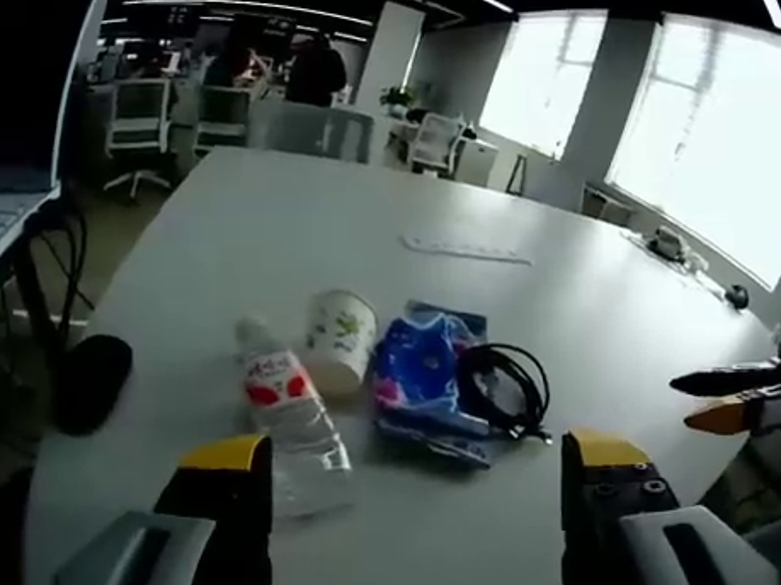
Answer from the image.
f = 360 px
width check, the white paper cup at (x=341, y=340) vs 100mm: is it wider
(Y/N)
N

What is the depth value of the white paper cup at (x=341, y=340) in mm? No need to be exact. Number only.
288

